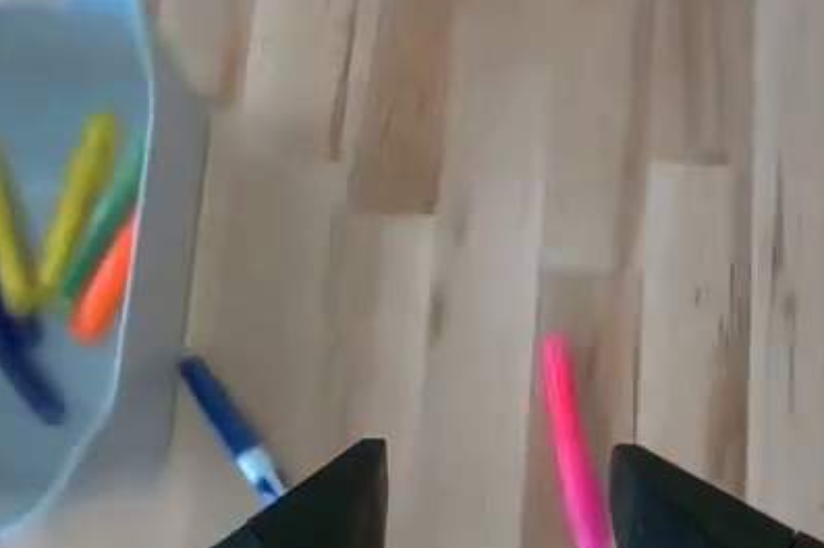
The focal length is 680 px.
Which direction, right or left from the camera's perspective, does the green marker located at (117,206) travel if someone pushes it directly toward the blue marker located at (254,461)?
right
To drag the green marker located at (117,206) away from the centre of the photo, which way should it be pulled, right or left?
left
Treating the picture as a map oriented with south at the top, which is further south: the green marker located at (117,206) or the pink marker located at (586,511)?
the green marker
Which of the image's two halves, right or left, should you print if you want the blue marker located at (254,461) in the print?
left
